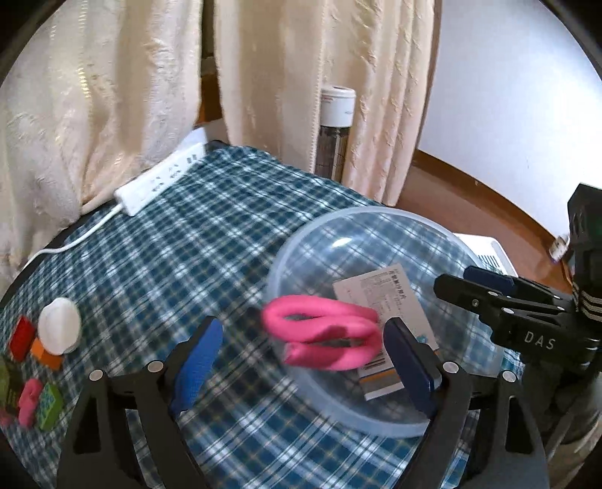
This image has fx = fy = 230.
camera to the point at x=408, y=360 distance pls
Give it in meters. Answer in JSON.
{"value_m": 0.079}

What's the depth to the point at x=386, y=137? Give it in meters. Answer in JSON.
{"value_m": 0.987}

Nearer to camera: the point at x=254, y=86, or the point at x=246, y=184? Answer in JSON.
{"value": "point at x=246, y=184"}

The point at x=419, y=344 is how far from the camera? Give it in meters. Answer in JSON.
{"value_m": 0.083}

